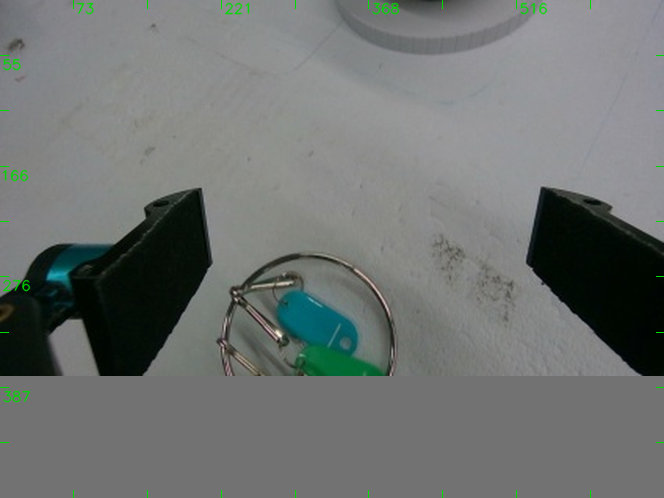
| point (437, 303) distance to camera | 0.181 m |
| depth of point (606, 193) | 0.190 m |
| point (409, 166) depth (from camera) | 0.217 m |
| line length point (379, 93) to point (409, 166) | 0.063 m |
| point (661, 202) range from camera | 0.183 m |
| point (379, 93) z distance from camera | 0.245 m |
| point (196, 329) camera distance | 0.196 m |
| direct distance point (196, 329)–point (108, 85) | 0.232 m |
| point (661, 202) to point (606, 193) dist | 0.025 m |
